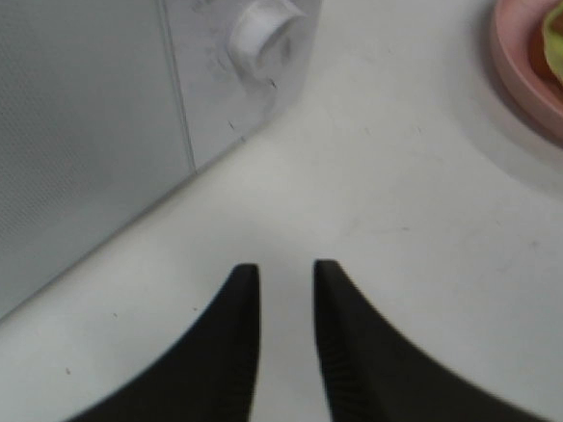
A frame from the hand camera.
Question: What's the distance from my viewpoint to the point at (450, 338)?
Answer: The point at (450, 338) sits 27.4 centimetres from the camera.

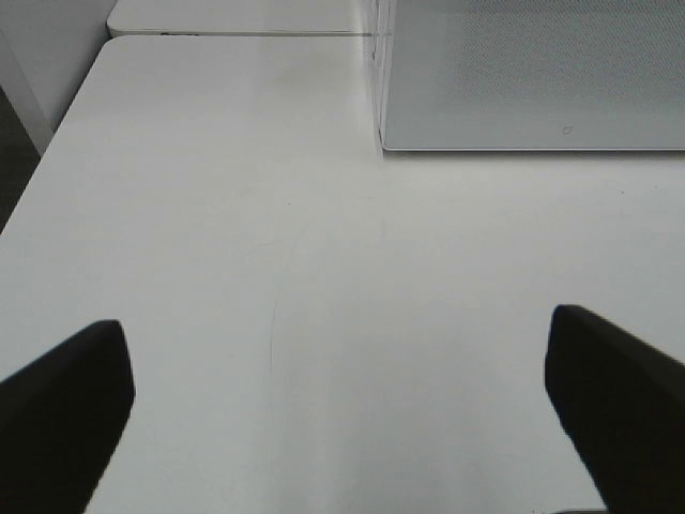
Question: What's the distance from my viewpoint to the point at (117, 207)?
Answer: The point at (117, 207) sits 52.3 centimetres from the camera.

